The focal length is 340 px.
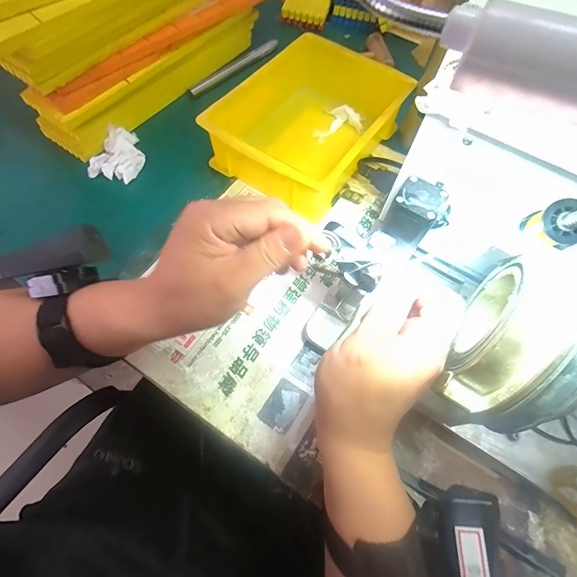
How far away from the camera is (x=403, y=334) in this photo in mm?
222

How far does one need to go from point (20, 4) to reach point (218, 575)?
607 mm

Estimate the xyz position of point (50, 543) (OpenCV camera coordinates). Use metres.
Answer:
(-0.191, 0.205, 0.276)

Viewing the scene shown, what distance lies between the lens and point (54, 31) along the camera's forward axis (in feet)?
1.135

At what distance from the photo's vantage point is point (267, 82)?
0.441 metres

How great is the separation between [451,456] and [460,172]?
0.257 meters

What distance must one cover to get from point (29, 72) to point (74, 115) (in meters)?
0.060

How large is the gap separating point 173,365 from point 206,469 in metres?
0.171

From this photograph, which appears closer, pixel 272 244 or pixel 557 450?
pixel 272 244

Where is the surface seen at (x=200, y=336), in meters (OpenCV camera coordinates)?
(-0.090, 0.049, 0.355)

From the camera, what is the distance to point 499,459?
30.3 centimetres

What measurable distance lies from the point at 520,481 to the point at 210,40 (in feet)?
2.139

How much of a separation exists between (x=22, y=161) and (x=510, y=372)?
56.5 cm

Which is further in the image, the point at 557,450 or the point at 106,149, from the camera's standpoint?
the point at 106,149

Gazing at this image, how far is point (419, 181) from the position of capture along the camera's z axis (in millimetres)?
324

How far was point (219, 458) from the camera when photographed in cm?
43.3

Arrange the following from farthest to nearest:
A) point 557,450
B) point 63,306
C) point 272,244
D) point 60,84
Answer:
point 60,84 > point 557,450 > point 63,306 > point 272,244

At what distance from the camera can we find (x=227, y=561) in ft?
1.215

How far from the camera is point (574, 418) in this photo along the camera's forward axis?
1.069ft

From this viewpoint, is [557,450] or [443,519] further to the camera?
[557,450]

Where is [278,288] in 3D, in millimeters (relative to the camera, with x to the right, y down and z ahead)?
(-11, 0, 385)

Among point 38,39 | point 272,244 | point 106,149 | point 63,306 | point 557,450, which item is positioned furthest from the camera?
point 106,149

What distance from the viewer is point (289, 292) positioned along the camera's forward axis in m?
0.385
